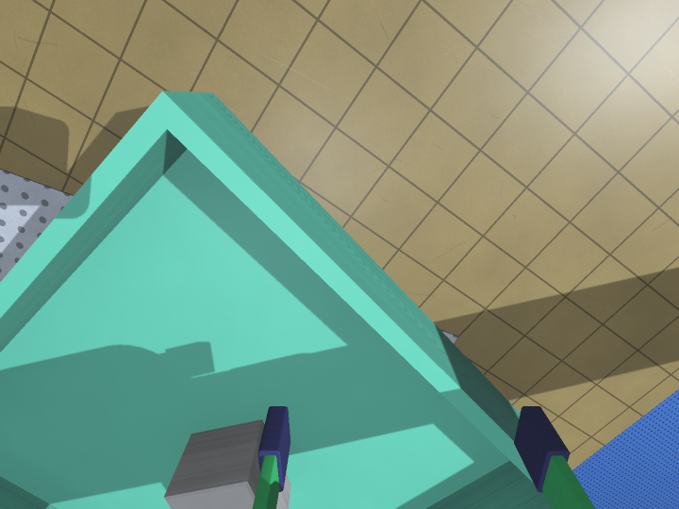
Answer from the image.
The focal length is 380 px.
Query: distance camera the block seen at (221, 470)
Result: approximately 19.7 cm
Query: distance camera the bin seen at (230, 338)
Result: approximately 20.3 cm
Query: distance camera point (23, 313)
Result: approximately 17.0 cm
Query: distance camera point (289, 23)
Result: approximately 15.2 cm
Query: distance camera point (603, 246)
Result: approximately 18.9 cm
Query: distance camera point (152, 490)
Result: approximately 24.7 cm
